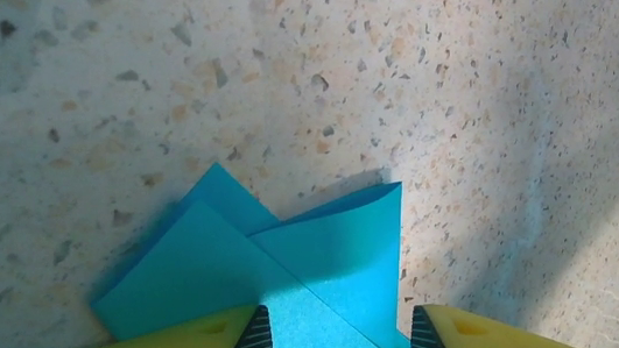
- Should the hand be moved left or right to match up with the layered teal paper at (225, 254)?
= left
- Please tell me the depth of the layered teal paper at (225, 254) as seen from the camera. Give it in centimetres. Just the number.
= 8.3
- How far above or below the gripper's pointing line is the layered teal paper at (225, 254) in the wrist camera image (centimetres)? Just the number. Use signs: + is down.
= -1.9
